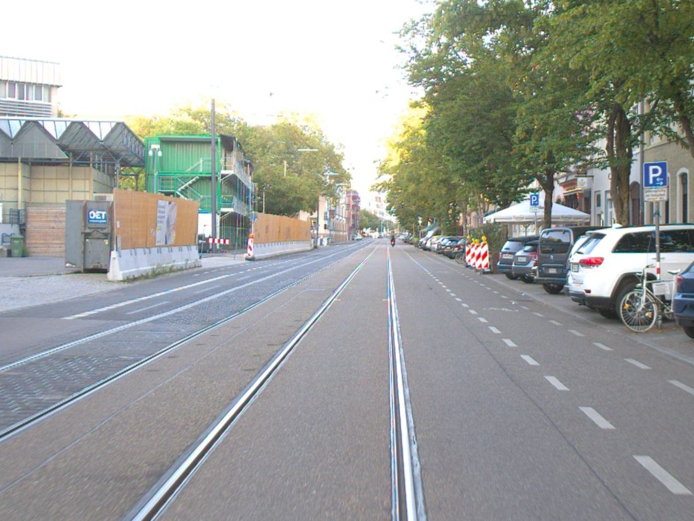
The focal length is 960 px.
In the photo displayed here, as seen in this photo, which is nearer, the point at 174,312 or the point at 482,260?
the point at 174,312

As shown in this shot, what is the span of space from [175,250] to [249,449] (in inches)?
1390

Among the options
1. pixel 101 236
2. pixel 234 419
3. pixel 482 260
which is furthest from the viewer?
pixel 482 260

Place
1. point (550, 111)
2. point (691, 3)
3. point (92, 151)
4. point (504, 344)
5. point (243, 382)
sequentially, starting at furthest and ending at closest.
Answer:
point (92, 151) > point (550, 111) > point (691, 3) > point (504, 344) > point (243, 382)

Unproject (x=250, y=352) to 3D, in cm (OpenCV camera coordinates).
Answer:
(-124, 114, 1261)

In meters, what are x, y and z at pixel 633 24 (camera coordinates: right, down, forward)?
(4.94, -3.87, 16.15)

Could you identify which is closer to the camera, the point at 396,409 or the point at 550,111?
the point at 396,409

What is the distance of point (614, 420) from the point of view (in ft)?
26.4

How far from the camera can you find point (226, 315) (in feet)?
61.2

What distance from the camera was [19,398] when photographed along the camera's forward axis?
9089 mm

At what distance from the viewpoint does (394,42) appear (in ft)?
116

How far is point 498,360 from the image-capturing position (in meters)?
11.9

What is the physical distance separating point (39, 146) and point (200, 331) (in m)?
57.3

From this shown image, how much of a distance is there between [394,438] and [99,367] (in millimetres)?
5098

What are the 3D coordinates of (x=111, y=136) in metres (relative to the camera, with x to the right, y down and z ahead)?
(-16.76, -8.38, 69.16)

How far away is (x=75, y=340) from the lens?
47.0 ft

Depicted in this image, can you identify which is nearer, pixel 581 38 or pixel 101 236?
pixel 581 38

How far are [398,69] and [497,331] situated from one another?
19.9 m

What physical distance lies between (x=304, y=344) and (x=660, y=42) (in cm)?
930

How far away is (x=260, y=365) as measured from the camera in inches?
447

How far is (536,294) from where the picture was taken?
26.1 metres

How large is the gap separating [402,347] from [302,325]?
3.74 m

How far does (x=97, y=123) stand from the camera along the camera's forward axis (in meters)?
67.7
